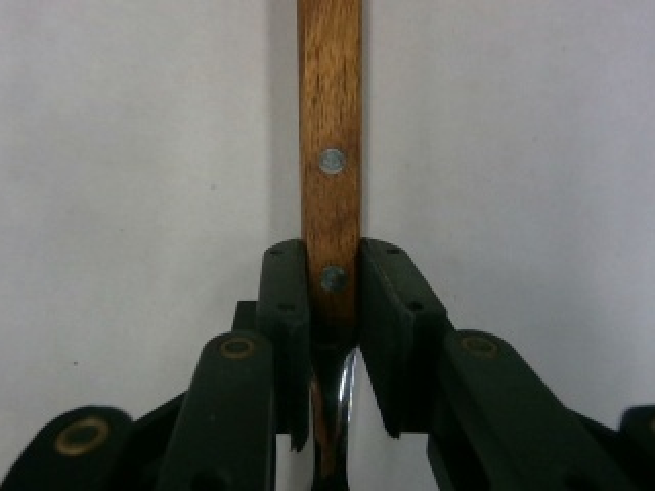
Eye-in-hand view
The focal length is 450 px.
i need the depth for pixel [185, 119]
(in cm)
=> approximately 11.7 centimetres
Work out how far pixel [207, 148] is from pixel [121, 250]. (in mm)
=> approximately 35 millimetres
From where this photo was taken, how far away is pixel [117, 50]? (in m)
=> approximately 0.117 metres
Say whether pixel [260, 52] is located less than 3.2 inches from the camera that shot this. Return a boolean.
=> false
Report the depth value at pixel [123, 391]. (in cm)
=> approximately 10.9 centimetres
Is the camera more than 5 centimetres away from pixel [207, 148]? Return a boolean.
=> true
